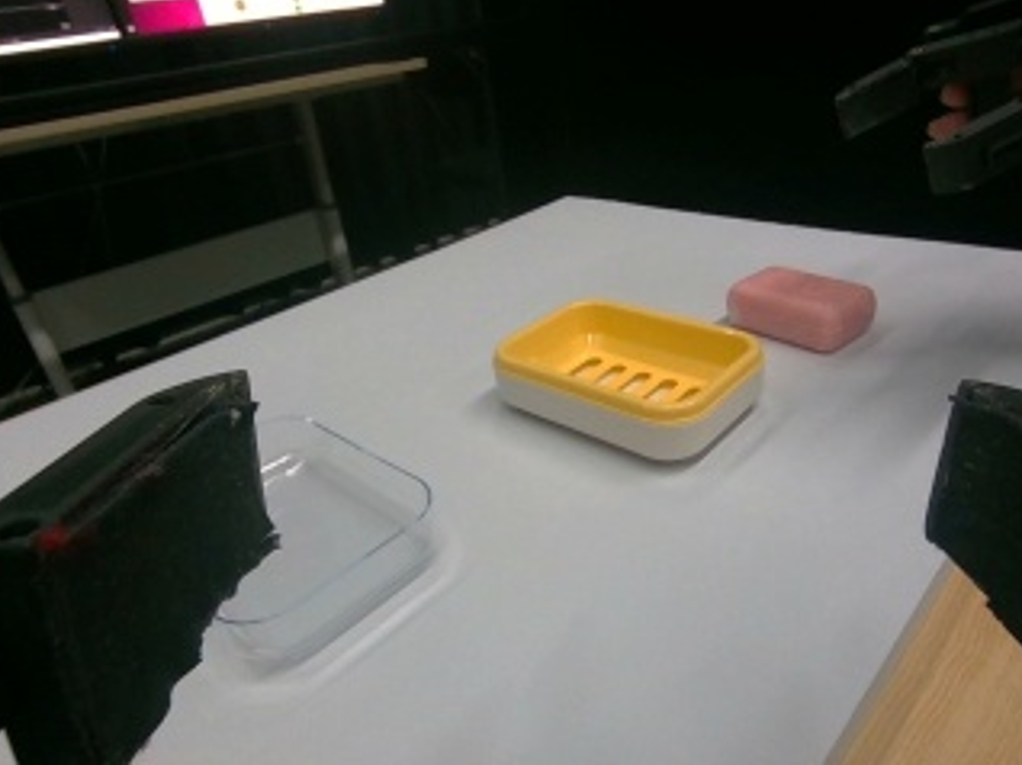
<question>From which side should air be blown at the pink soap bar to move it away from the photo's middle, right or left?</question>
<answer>Left</answer>
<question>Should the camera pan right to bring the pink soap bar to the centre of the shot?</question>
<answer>Yes</answer>
